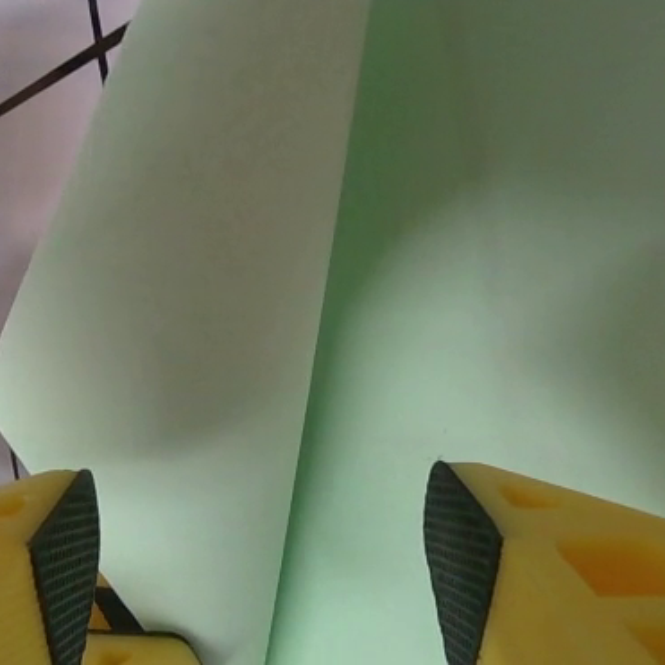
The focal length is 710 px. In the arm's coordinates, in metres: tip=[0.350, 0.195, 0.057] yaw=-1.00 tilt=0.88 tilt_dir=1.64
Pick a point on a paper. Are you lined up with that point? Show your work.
Paper: pixel (560, 260)
Spot straight below the gripper: (450, 420)
Offset right in the image ≈ 0.019 m
Offset up in the image ≈ 0.029 m
Image right, in the arm's axes = (cos(yaw), sin(yaw)) = (cos(-1.00), sin(-1.00)) = (0.540, -0.841)
Image up, in the arm's axes = (-sin(yaw), cos(yaw)) = (0.841, 0.540)
Move = offset right × image right + offset up × image up = 0.019 × (0.540, -0.841) + 0.029 × (0.841, 0.540) = (0.035, 0.000) m
Goal = tip + move = (0.350, 0.195) + (0.035, 0.000) = (0.385, 0.195) m
Length of the move = √(0.035² + 0.000²) = 0.035 m
Lined up (within 0.02 m)? 0.035 ≥ 0.02, so no
